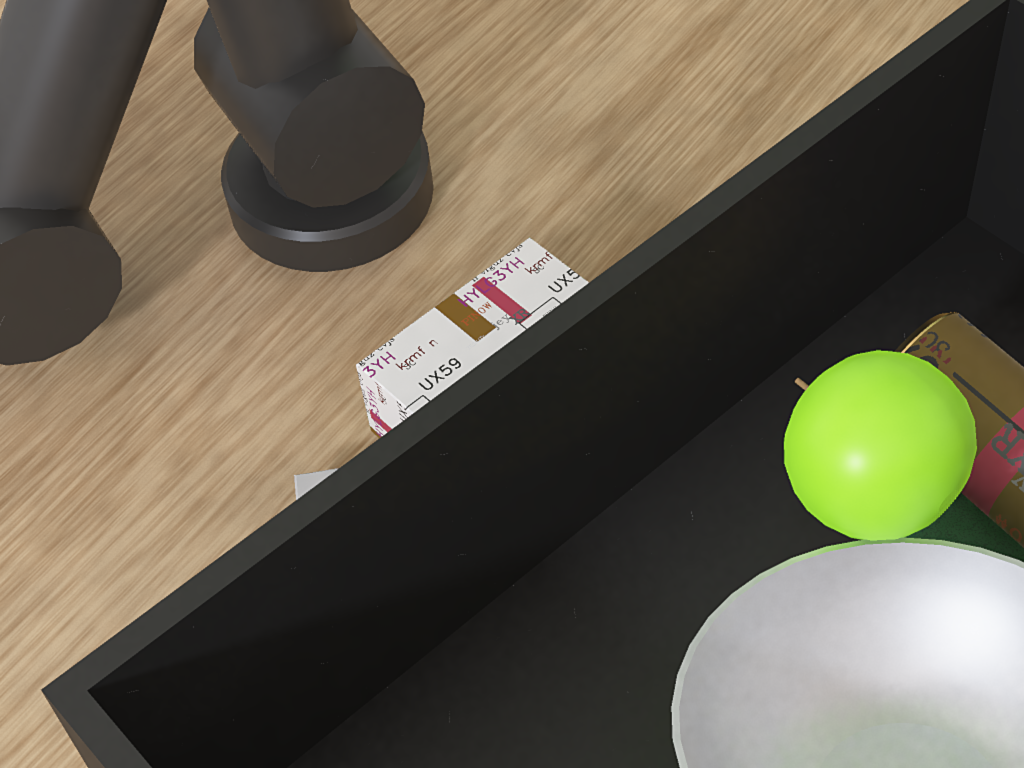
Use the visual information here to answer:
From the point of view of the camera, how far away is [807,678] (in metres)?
0.754

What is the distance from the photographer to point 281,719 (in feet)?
2.694

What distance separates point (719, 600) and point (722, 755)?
182 mm

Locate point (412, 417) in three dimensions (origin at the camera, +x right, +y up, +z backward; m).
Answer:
(-0.044, -0.015, -0.768)

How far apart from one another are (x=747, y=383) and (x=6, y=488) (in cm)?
41.3

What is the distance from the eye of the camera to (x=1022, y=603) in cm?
73.5

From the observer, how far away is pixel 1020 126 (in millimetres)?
957

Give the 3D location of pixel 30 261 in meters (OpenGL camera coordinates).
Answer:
(-0.253, 0.064, -0.923)

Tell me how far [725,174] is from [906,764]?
0.450m

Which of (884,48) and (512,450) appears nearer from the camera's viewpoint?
(512,450)

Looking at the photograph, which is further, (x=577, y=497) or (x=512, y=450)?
(x=577, y=497)

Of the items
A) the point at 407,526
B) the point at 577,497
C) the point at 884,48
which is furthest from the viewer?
the point at 884,48

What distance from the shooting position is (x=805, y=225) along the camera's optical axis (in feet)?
2.943

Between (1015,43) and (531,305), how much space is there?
11.40 inches

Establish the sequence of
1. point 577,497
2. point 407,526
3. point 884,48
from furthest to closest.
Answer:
point 884,48 → point 577,497 → point 407,526

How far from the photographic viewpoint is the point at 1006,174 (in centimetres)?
98.9

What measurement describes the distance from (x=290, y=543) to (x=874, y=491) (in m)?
0.244

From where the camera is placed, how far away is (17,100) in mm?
888

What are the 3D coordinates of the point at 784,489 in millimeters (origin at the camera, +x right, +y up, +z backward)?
(145, -56, -931)

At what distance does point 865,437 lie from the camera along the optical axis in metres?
0.720

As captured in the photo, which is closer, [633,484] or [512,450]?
[512,450]

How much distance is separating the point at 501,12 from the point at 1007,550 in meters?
0.522

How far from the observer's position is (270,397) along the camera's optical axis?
0.996 metres
